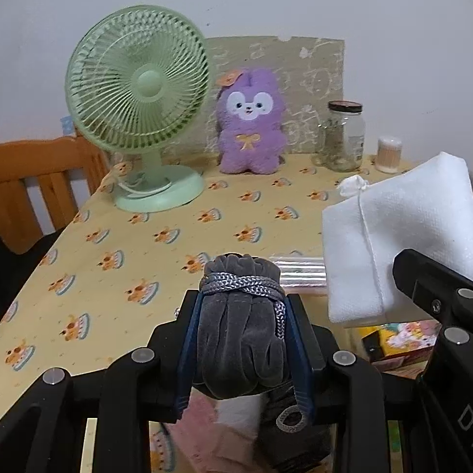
Relative to the pink tissue pack, is the green desk fan up or down in the image?

Up

In relation to the small cotton-swab tub at pixel x=389, y=154, is the green desk fan right or left in the image?

Left

In the displayed image, does the small cotton-swab tub at pixel x=389, y=154 lie down or up relative to the grey velvet drawstring pouch?

Up

Which way across the photo must the green desk fan be dragged so that it reaches the purple plush toy? Answer right or left.

Right

Toward the pink tissue pack, does the purple plush toy need to move up or down in the image?

Down

